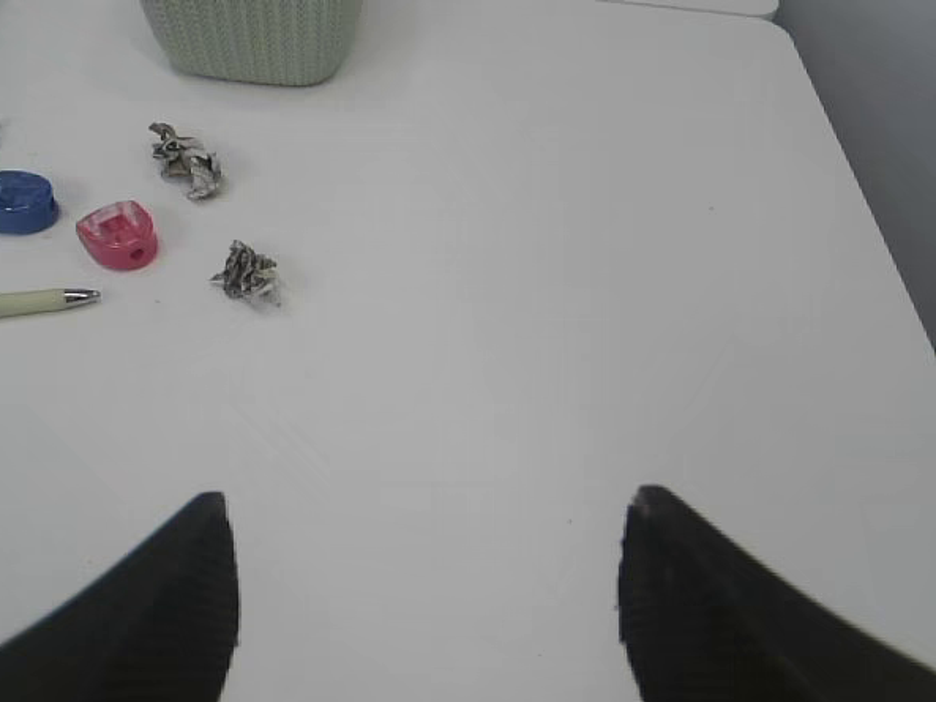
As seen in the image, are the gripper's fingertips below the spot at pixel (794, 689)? no
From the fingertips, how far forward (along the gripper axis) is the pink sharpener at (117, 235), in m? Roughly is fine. approximately 0.33 metres
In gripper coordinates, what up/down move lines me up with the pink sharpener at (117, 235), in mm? down 48 millimetres
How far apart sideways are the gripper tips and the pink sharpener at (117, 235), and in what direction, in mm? left 165 millimetres
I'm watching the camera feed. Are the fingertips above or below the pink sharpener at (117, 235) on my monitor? below
